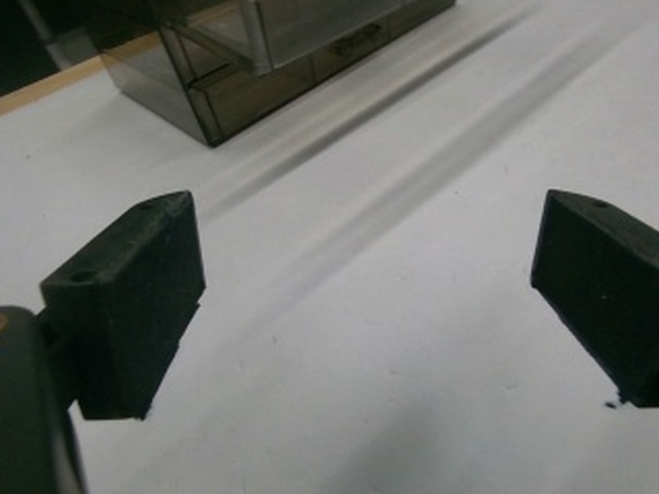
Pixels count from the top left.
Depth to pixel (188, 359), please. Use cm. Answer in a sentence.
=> Seen from the camera, pixel (188, 359) lies at a depth of 16 cm.
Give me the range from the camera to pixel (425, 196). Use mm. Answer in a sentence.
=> The depth of pixel (425, 196) is 209 mm.
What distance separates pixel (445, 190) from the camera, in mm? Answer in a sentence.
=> Pixel (445, 190) lies at roughly 211 mm from the camera.
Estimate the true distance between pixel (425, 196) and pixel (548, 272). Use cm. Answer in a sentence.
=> The Euclidean distance from pixel (425, 196) to pixel (548, 272) measures 11 cm.
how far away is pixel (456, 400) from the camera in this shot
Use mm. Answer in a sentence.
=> From the viewpoint of this photo, pixel (456, 400) is 141 mm away.
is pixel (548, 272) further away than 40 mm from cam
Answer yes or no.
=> Yes.
